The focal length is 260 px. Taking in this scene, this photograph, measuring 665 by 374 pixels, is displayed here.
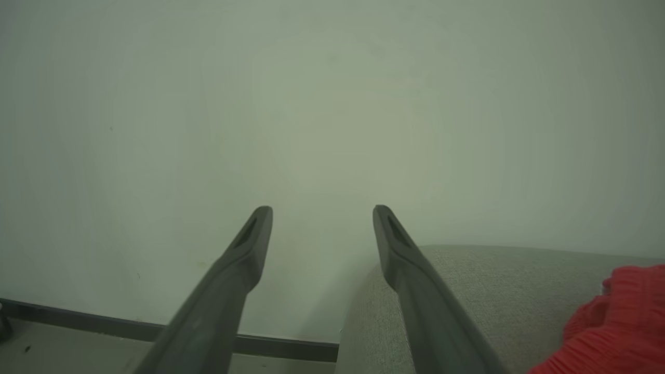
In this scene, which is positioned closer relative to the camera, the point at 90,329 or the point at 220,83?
the point at 220,83

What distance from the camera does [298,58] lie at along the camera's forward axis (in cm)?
30.2

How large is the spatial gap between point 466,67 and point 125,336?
2.518 feet

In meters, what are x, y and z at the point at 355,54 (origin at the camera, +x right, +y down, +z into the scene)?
(0.027, -0.176, 0.299)

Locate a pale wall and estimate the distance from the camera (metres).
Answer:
(311,103), 0.324 metres

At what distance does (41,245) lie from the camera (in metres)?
0.44

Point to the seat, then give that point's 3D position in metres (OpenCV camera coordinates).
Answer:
(493,290), at (0.148, 0.078, 0.231)

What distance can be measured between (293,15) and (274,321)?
500 mm

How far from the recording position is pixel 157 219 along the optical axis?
406 mm

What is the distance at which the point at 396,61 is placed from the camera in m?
0.30

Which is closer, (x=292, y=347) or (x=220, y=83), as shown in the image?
(x=220, y=83)

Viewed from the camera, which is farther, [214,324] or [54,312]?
[54,312]

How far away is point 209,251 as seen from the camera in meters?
0.43

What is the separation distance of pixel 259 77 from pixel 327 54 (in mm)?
86

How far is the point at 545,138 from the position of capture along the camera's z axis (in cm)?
33.0

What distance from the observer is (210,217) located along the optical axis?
40.2 cm

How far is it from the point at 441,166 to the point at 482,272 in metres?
0.16

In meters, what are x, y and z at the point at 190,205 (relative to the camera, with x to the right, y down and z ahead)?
(-0.217, 0.000, 0.393)

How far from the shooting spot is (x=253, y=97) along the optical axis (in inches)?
12.70
